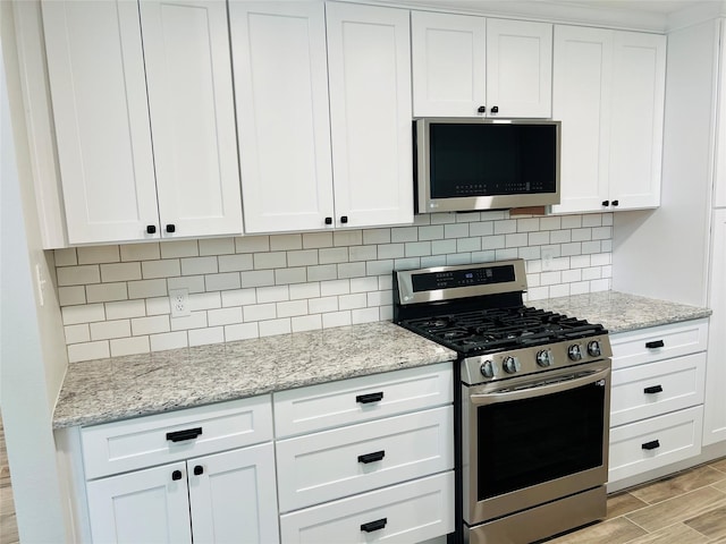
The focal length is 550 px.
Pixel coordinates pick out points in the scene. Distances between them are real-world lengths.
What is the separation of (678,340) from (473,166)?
1.43 meters

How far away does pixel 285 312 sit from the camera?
2.60 metres

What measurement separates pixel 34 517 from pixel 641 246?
3.17 metres

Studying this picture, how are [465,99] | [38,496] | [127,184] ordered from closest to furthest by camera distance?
[38,496]
[127,184]
[465,99]

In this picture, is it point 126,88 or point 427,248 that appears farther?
point 427,248

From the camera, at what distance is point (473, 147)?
8.18 ft

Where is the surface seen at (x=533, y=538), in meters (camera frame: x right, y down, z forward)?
(0.76, 1.18, 2.42)

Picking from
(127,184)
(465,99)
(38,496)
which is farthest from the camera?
(465,99)

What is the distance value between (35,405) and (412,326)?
5.11 feet

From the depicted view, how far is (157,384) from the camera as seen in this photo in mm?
1962

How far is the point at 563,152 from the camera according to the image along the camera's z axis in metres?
2.75

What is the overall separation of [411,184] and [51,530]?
1.84 meters

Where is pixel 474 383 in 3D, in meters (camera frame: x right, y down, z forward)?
(0.45, 0.45, 2.19)

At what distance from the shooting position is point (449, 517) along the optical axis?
7.63 ft

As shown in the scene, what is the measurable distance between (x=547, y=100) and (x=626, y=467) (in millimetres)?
1881

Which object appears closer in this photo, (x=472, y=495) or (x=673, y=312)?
(x=472, y=495)

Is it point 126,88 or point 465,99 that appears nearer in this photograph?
point 126,88

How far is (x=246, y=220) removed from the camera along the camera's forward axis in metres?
2.18

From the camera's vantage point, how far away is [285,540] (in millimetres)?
2066

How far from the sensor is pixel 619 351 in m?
2.63

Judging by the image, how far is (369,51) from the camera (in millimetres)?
2289

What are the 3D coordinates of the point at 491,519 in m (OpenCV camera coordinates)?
(0.55, 1.05, 2.31)

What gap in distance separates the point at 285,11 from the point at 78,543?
205cm
